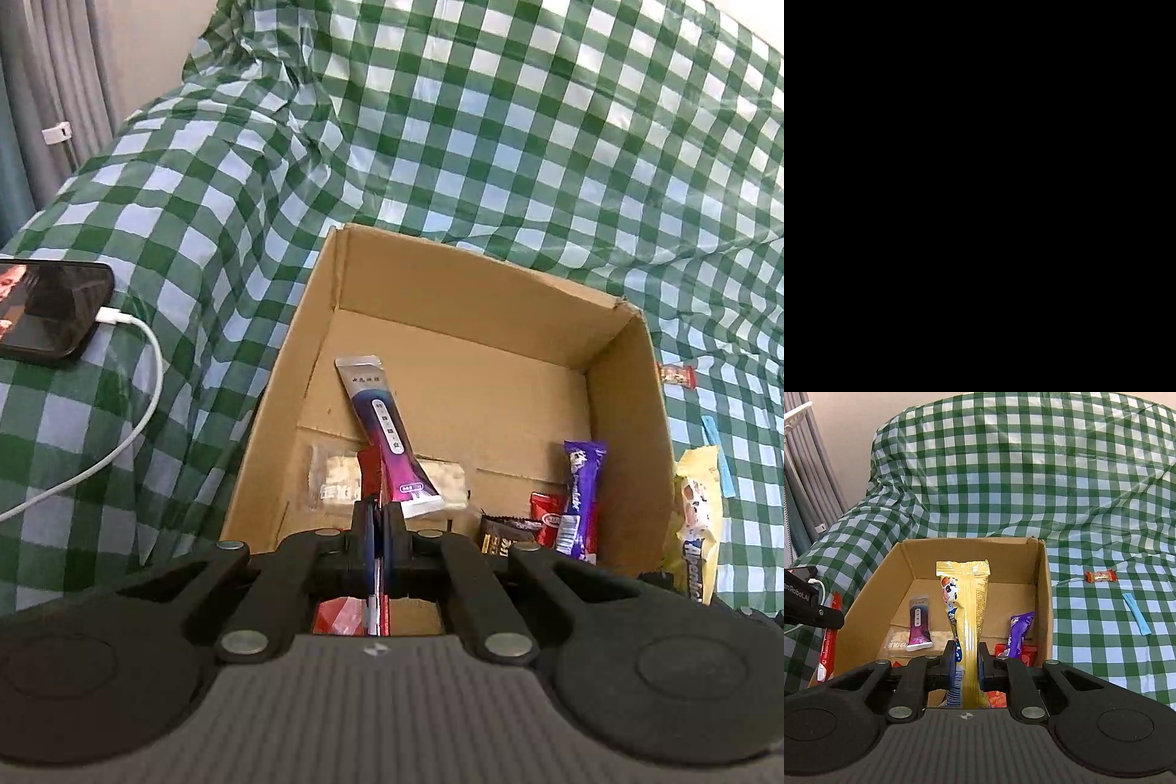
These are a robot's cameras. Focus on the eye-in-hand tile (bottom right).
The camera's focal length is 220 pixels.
Give the depth of the surface at x=959, y=507 relative to the camera. Give it in centimetres. Along the camera's viewing axis, the surface at x=959, y=507 is 60.2cm out.
Is the surface at x=1130, y=750 nearer the camera than the long crinkled gold foil wrapper at pixel x=967, y=603 is? yes
Please give distance of the surface at x=841, y=765 from the long crinkled gold foil wrapper at pixel x=967, y=603. Give it in centimetres. The surface at x=841, y=765 and the long crinkled gold foil wrapper at pixel x=967, y=603 sit about 11.0cm from each other.
How far off is the surface at x=841, y=765 from whoever took this picture? Give it in centimetres. The surface at x=841, y=765 sits 3.0cm from the camera.
Estimate the camera's range to the surface at x=898, y=528. Give it in centimetres. The depth of the surface at x=898, y=528 is 55.9cm.
What distance is the surface at x=1021, y=462 from the camera at? Give it in centimetres. The surface at x=1021, y=462 lies at roughly 51.0cm from the camera.
I want the one farther from the camera, the surface at x=858, y=489 or the surface at x=1002, y=501. Of the surface at x=858, y=489 and the surface at x=1002, y=501, the one farther from the camera is the surface at x=858, y=489.
